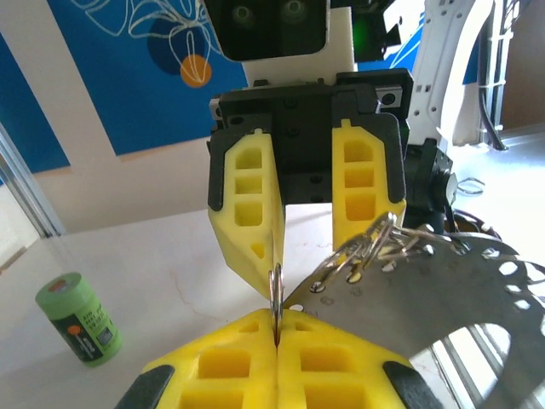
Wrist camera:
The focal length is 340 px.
- forward distance from the jaw tips along the approach axis to the green cylinder: 0.204 metres
- sideways offset of the green cylinder from fingertips: Left 0.221 metres
